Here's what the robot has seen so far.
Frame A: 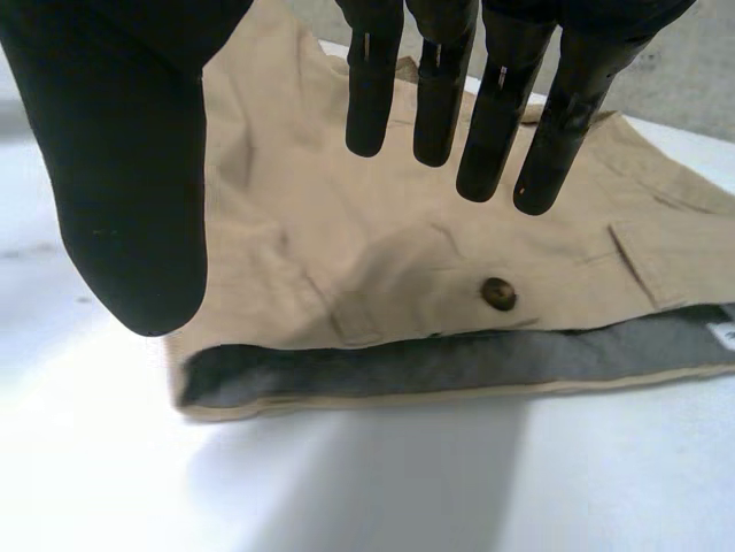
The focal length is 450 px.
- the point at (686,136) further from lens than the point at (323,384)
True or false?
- true
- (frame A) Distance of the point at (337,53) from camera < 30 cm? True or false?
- false
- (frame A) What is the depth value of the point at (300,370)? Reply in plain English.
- Somewhere near 19.3 cm.
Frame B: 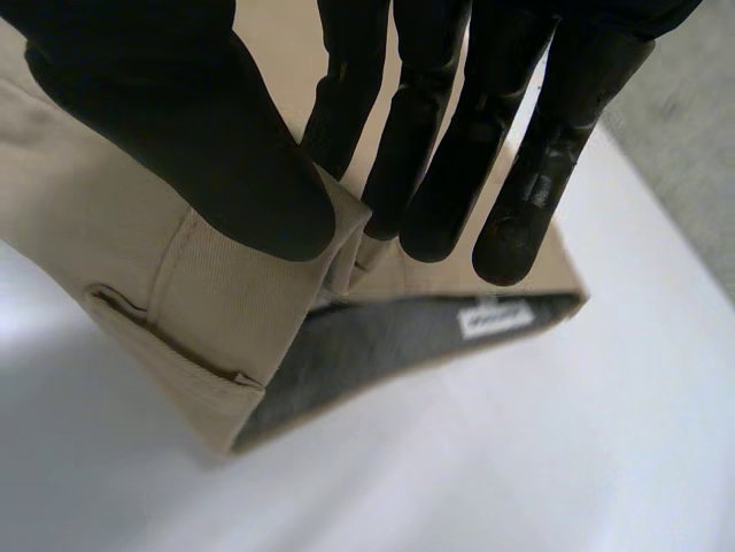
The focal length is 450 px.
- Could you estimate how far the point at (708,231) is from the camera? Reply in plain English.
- Somewhere near 60.1 cm.
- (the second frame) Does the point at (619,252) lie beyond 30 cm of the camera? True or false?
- true
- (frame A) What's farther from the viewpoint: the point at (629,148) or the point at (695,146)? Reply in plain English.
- Farther: the point at (695,146)
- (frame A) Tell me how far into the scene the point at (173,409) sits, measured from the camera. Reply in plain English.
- 17.7 cm, roughly.
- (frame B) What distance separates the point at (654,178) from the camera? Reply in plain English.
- The camera is 62.3 cm from the point at (654,178).
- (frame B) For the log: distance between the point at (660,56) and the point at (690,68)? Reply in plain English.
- Around 3.8 cm, point to point.
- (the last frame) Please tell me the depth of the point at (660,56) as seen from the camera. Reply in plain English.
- Maybe 57.5 cm.
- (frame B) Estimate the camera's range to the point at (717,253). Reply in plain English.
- Somewhere near 60.2 cm.
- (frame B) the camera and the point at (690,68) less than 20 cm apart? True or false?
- false
